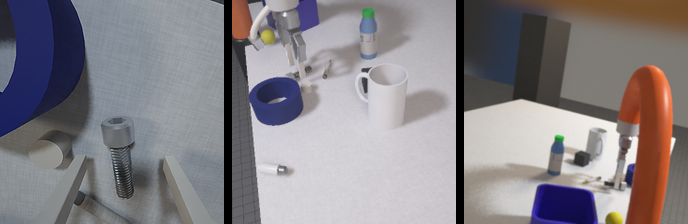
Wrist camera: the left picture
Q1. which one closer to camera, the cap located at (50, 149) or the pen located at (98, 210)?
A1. The cap

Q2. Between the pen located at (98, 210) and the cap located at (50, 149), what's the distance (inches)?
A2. ~3.1 inches

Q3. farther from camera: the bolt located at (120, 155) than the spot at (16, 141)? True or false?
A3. False

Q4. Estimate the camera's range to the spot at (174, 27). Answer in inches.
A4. ~3.7 inches

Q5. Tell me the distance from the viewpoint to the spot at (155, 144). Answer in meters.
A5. ~0.123 meters

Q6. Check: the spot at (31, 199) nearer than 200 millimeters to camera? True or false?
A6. True

